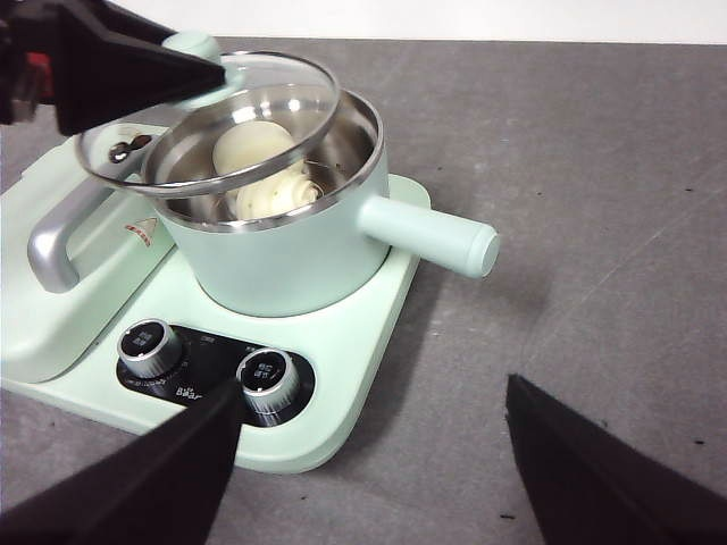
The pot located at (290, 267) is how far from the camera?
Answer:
310 mm from the camera.
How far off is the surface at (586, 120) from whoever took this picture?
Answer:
It's roughly 549 mm from the lens.
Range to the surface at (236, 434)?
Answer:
Estimated at 117 mm.
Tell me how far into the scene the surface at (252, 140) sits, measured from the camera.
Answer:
Around 369 mm.
